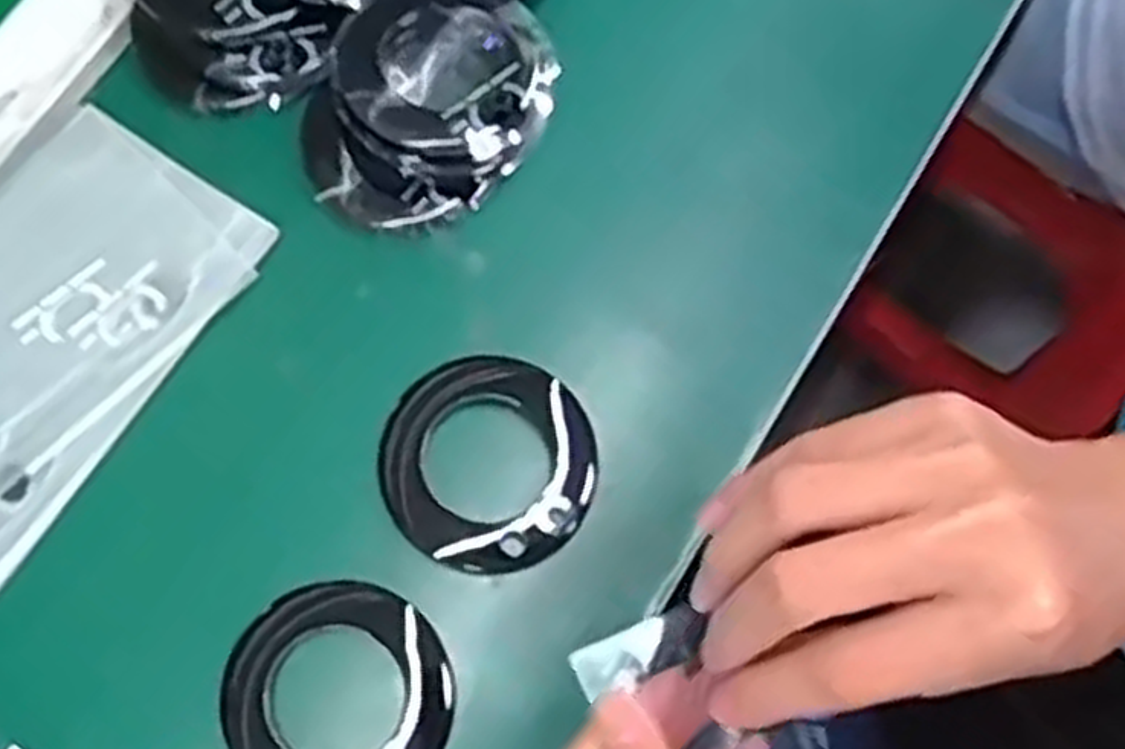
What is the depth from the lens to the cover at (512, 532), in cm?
41.6
